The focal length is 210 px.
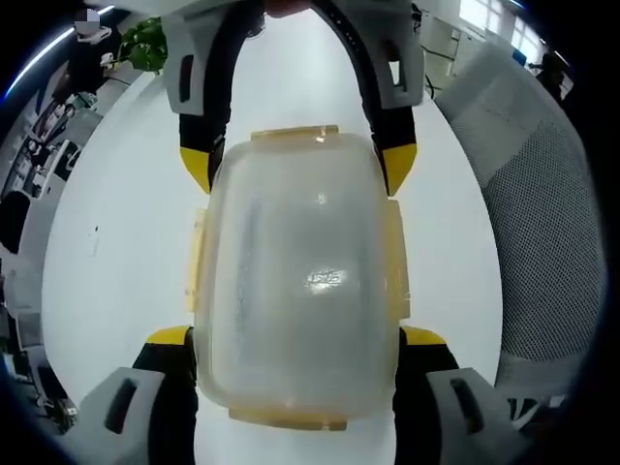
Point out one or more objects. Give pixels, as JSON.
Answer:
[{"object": "container", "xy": [300, 281]}, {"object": "white table", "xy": [107, 262]}]

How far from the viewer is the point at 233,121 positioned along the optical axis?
0.838 feet

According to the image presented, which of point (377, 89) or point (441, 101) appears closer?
point (377, 89)

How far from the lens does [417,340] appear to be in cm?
8.3

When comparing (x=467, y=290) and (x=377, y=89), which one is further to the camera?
(x=467, y=290)

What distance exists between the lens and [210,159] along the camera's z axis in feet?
0.372

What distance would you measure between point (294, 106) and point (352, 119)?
0.279ft

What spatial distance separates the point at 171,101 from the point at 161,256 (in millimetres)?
183

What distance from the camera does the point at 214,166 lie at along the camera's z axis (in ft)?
0.399

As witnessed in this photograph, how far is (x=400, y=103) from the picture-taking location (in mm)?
77

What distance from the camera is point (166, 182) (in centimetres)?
23.5

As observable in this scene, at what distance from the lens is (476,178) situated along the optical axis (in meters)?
0.178

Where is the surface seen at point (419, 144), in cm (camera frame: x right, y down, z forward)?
(13.7, -10.7, 20.2)

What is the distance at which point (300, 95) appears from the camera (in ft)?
0.847

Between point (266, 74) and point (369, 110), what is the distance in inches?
13.70

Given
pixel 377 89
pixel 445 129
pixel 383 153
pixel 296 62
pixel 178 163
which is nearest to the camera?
pixel 377 89

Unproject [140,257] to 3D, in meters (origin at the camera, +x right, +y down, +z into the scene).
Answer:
(-0.213, 0.030, 0.200)

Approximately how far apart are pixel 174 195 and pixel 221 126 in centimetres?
16.9
